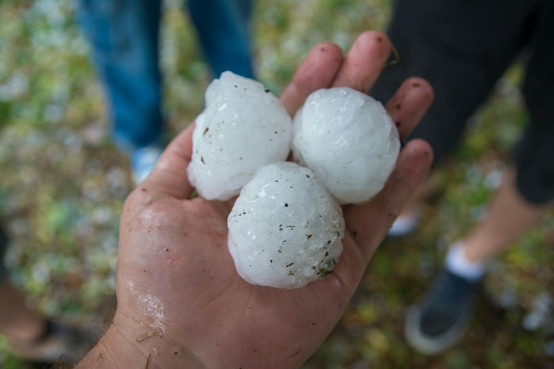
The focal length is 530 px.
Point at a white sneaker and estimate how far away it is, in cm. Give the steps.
Position in the image: (144, 161)
Endpoints: (133, 180), (155, 144)
Size in the image = √((155 − 133)² + (180 − 144)²) = 42 px
True size ≈ 9.0 cm
Distance = focal length × true size ÷ size in the image = 530 × 9.0 ÷ 42 = 113.6 cm
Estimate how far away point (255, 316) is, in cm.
63.2
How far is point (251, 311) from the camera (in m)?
0.635
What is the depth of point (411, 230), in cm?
108.0
